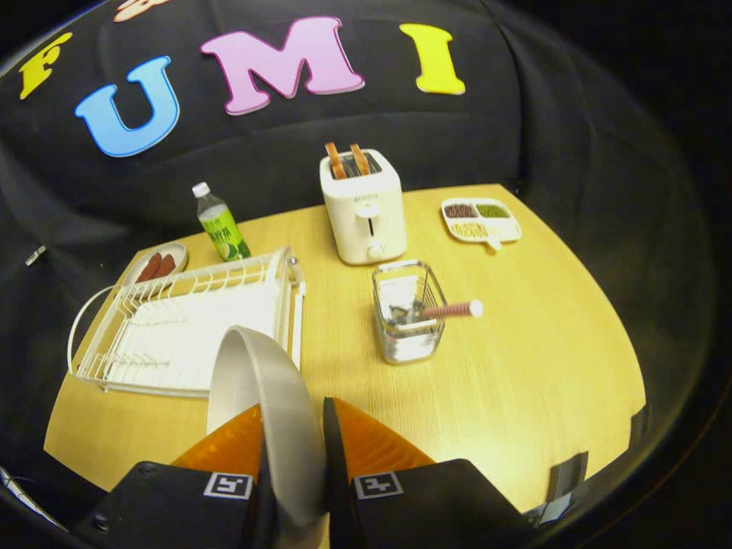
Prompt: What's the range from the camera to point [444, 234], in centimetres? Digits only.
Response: 52

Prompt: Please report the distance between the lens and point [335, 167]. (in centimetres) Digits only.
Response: 42

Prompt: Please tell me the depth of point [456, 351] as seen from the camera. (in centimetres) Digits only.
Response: 33

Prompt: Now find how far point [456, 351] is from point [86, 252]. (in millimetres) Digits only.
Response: 1113

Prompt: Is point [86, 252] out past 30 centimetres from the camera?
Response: yep

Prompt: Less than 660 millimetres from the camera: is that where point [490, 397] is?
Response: yep

